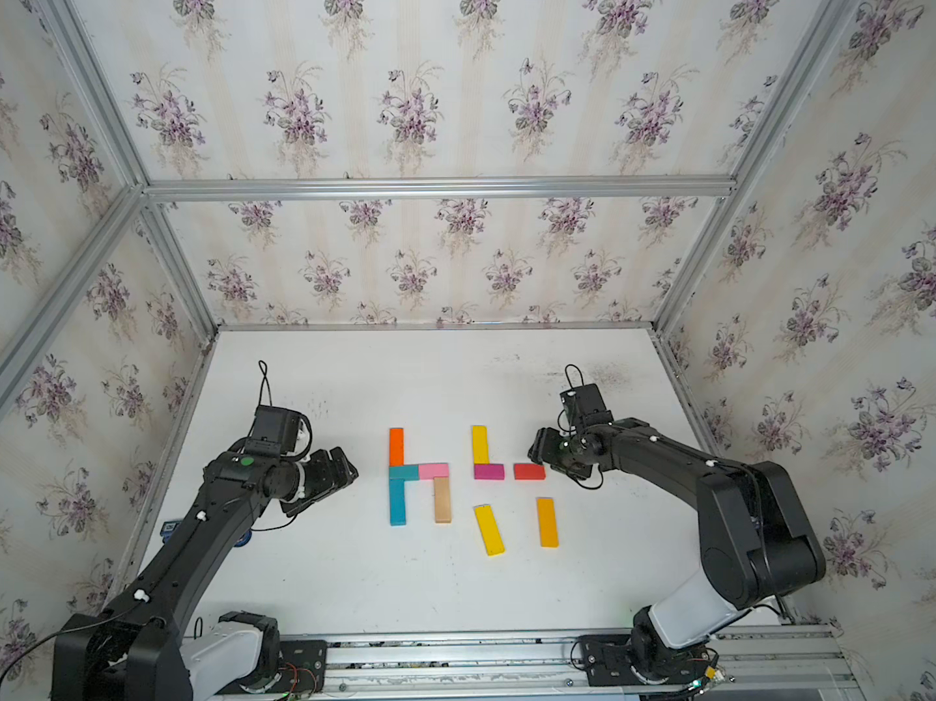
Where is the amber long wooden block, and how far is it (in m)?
(549, 528), 0.904 m
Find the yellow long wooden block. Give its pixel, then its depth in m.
(493, 545), 0.875 m
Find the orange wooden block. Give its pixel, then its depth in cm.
(397, 435), 100.9 cm
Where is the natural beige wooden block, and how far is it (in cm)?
(442, 487), 93.9 cm
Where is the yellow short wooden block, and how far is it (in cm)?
(481, 437), 100.8 cm
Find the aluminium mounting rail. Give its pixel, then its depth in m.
(545, 665), 0.763 m
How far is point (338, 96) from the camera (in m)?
0.859
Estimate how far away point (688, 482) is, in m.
0.534
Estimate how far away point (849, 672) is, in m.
0.752
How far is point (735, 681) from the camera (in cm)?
73.9
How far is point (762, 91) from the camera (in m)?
0.856
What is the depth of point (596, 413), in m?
0.763
